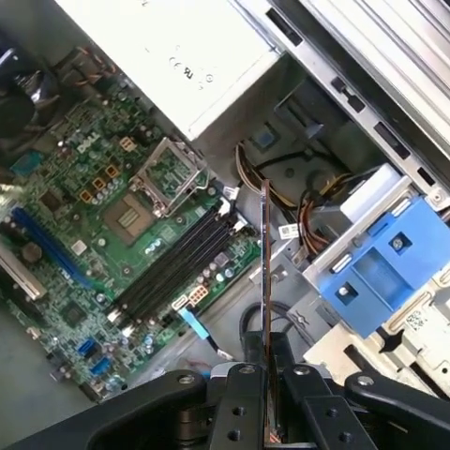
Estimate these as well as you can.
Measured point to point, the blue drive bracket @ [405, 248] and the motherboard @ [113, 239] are 27.6 centimeters apart.
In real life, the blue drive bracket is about 8.0 centimeters long.
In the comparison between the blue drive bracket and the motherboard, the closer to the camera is the blue drive bracket.
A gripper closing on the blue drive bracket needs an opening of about 4.2 centimeters.
